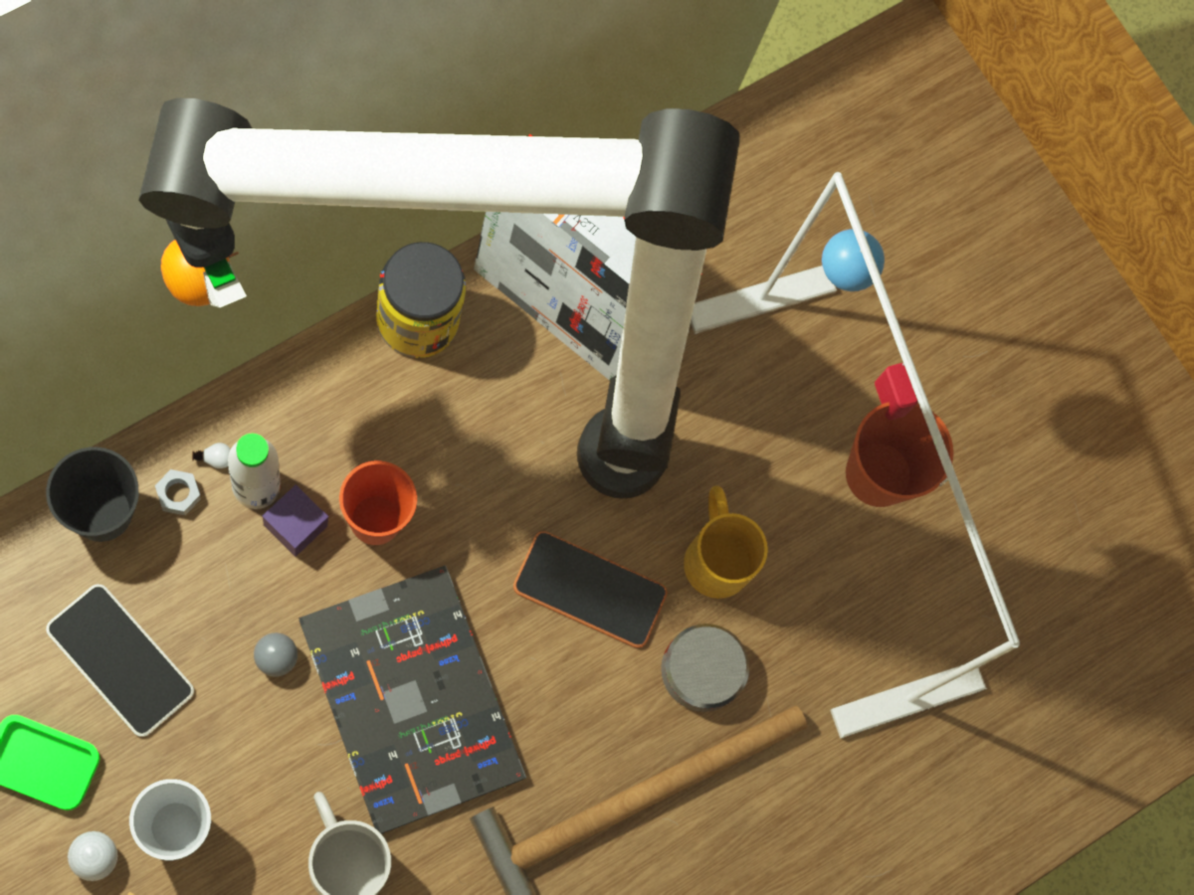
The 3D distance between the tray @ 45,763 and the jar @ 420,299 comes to 0.6 m.
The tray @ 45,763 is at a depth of 2.1 m.
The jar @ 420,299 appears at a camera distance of 2.1 m.
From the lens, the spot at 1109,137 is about 2.3 m away.
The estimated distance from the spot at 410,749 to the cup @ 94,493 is 0.4 m.
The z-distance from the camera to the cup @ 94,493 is 2.2 m.
